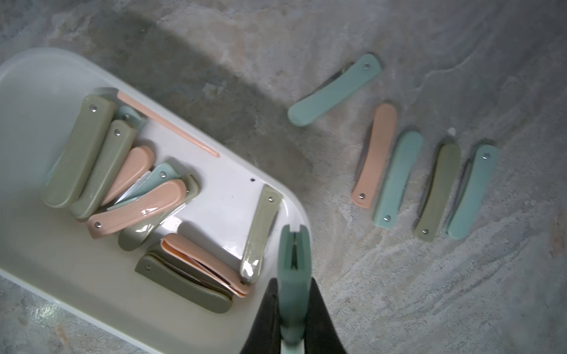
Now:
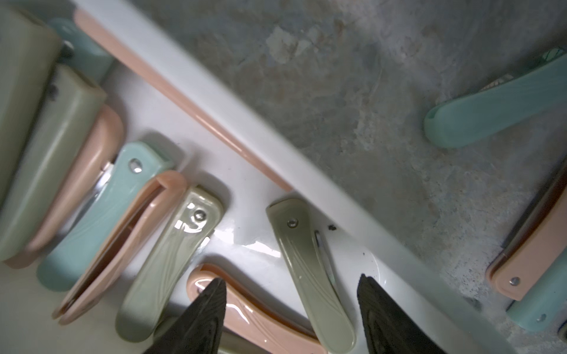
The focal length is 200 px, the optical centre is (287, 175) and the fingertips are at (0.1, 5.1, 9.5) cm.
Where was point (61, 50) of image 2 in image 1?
[121, 116]
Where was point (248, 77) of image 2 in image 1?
[196, 108]
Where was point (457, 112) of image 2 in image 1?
[299, 108]
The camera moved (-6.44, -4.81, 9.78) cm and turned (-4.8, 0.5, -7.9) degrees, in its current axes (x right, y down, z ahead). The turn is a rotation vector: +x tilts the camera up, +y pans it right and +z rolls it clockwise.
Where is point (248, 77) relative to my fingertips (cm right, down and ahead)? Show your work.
In image 1: (196, 108)
Lens distortion: small
Without the rotation = (196, 108) rotated by (4.8, -0.5, 7.9) degrees = (202, 76)
Parallax in x = 202 - 248 = -46 px
Pixels from centre = 202 - 287 = -85 px
Depth = (focal length * move right - pixels from centre * move ahead) / parallax = (200 * (-6.44) - (-85) * 9.78) / (-46) = (-1288 - (-831.3)) / (-46) = -456.7 / (-46) = 9.9 cm
Right of the camera: about -2.0 cm
Down from the camera: about -4.5 cm
From the fingertips = (right, down, depth) - fingertips = (-2.0, -4.5, 9.9) - (0.1, 5.1, 9.5) = (-2.1, -9.6, 0.4) cm
Between the fingers? no
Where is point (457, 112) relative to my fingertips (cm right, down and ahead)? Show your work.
In image 1: (299, 108)
Lens distortion: small
Without the rotation = (299, 108) rotated by (4.8, -0.5, 7.9) degrees = (308, 91)
Parallax in x = 308 - 457 = -149 px
Pixels from centre = 308 - 287 = 21 px
Depth = (focal length * move right - pixels from centre * move ahead) / parallax = (200 * (-6.44) - 21 * 9.78) / (-149) = (-1288 - 205.38) / (-149) = -1493.38 / (-149) = 10.0 cm
Right of the camera: about 8.5 cm
Down from the camera: about -3.0 cm
From the fingertips = (right, down, depth) - fingertips = (8.5, -3.0, 10.0) - (0.1, 5.1, 9.5) = (8.4, -8.1, 0.5) cm
Between the fingers? no
